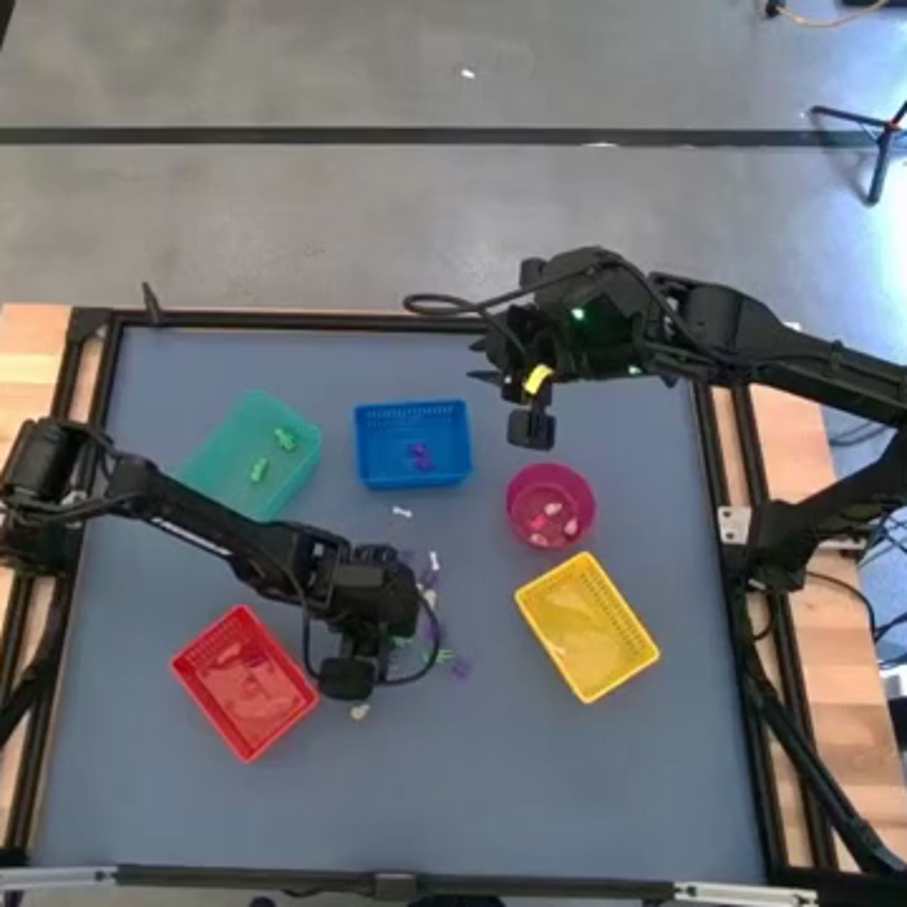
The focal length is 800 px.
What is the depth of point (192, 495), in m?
0.74
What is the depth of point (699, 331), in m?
0.63
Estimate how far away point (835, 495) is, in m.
0.82
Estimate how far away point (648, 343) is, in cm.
63.7
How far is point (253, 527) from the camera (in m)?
0.79
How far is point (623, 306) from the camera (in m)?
0.64
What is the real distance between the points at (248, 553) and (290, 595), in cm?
6.5
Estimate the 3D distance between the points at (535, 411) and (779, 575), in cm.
40.1
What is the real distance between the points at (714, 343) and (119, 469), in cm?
50.6
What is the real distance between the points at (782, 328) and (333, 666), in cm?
58.0
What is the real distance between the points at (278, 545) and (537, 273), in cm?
36.4
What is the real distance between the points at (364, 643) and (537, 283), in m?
0.45
